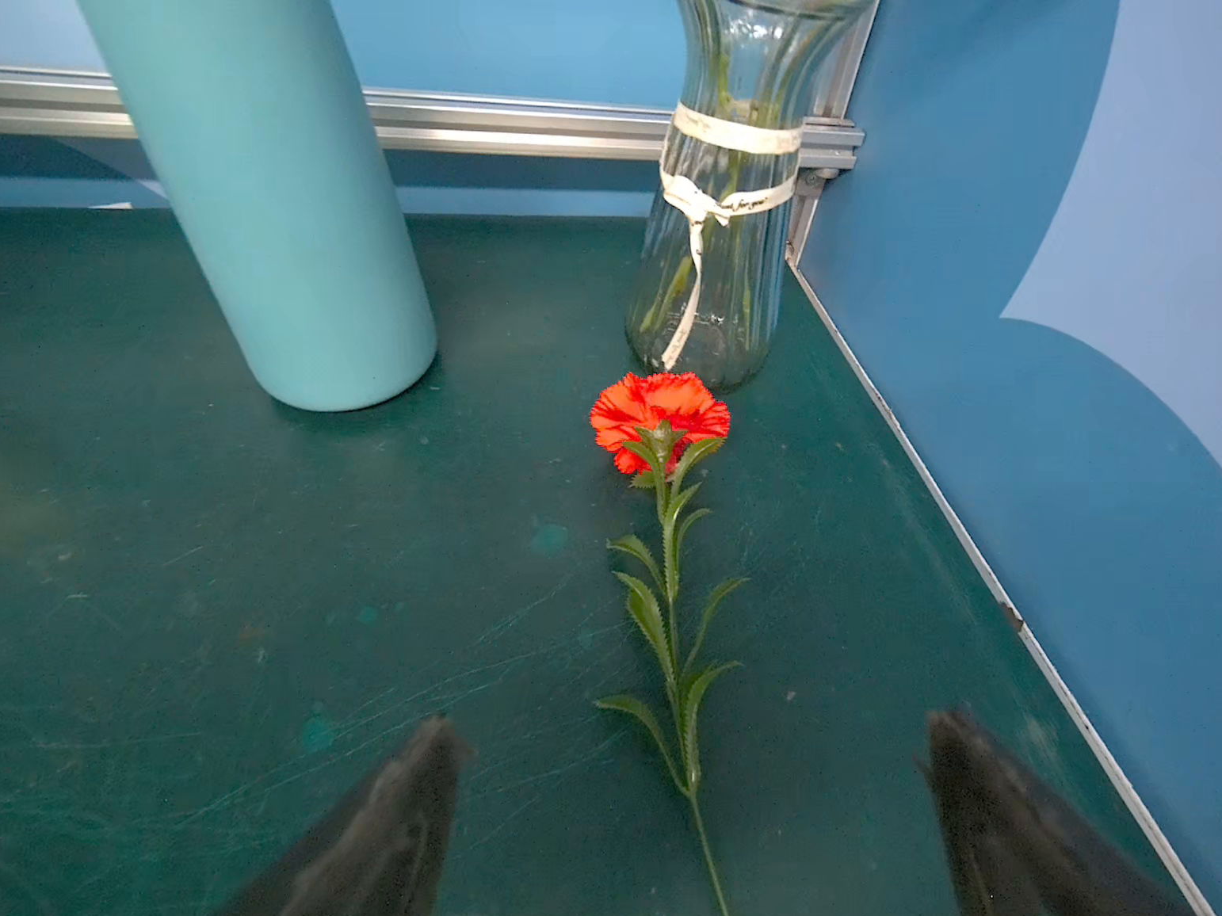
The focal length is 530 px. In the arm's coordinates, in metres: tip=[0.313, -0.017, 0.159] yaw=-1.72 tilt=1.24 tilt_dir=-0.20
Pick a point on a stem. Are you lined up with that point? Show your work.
Stem: at (691, 794)
Going straight down, the gripper lands at: (631, 884)
Error right in the image ≈ 0.022 m
Error up in the image ≈ 0.028 m
Image right, in the arm's axes = (cos(yaw), sin(yaw)) = (cos(-1.72), sin(-1.72)) = (-0.149, -0.989)
Image up, in the arm's axes = (-sin(yaw), cos(yaw)) = (0.989, -0.149)
Move = error right × image right + error up × image up = 0.022 × (-0.149, -0.989) + 0.028 × (0.989, -0.149) = (0.024, -0.026) m
New position = tip + move = (0.313, -0.017) + (0.024, -0.026) = (0.337, -0.043) m
Distance to move = √(0.024² + (-0.026)²) = 0.035 m
Lined up (within 0.02 m)? 0.035 ≥ 0.02, so no
